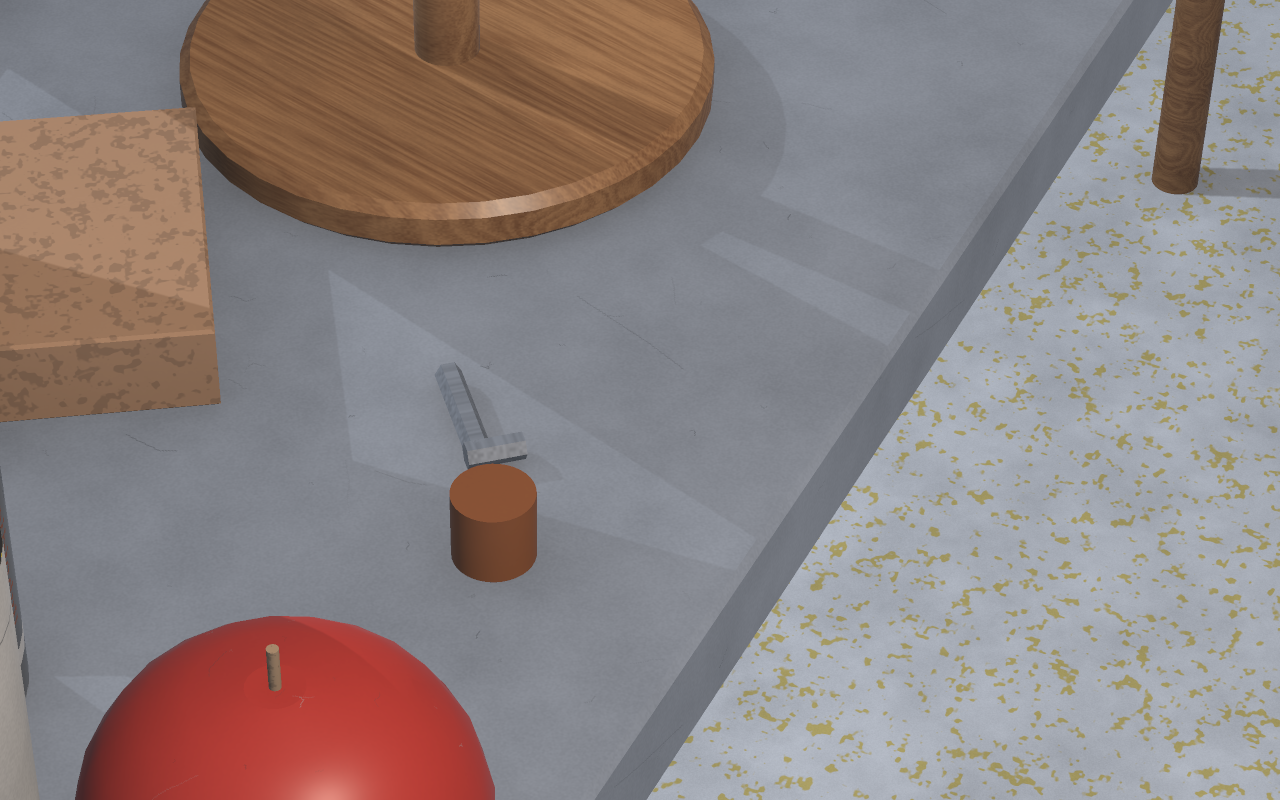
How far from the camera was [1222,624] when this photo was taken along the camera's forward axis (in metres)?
1.824

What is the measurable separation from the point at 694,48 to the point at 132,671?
0.849 ft

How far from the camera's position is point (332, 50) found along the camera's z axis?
939mm

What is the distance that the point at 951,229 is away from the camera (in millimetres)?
906

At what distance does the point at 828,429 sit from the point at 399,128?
15.0 centimetres

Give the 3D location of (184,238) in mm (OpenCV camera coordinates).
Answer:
(-112, -40, 860)

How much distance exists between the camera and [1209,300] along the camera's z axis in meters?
2.028

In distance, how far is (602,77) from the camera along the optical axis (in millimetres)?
931

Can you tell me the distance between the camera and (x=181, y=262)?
0.853m

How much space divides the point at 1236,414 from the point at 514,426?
1.165m

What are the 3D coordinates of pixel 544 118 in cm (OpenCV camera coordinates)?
(-2.5, -7.4, 91.7)

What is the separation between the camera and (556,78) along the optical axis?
0.931 m

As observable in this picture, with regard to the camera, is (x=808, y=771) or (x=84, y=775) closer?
(x=84, y=775)

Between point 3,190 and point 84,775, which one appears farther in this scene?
point 3,190

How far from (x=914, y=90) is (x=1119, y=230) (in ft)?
3.753

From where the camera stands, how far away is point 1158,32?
223.4 centimetres

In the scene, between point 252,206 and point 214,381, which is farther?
point 252,206

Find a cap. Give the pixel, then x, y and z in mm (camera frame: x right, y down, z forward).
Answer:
(493, 522), at (-33, 28, 791)
